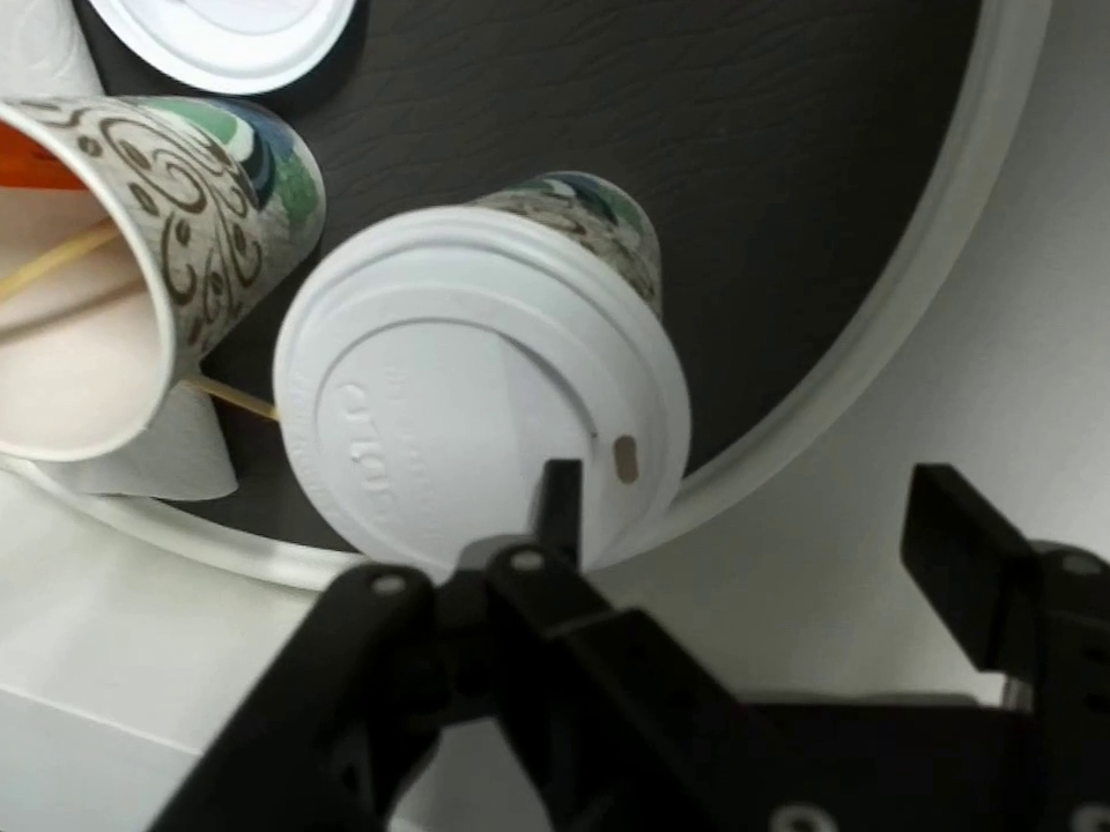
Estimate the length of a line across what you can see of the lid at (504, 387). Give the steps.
Actual size ≈ 8.6 cm
Endpoints: (276, 403), (683, 375)
Apparent size = sqrt((683 - 276)^2 + (403 - 375)^2) = 408 px
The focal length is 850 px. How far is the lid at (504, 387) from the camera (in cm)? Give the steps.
Depth = focal length * actual size / apparent size = 850 * 8.6 / 408 = 17.9 cm
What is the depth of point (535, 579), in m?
0.117
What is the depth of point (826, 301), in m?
0.276
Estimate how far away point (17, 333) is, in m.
0.233
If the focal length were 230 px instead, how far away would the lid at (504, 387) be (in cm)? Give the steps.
Depth = focal length * actual size / apparent size = 230 * 8.6 / 408 = 4.8 cm
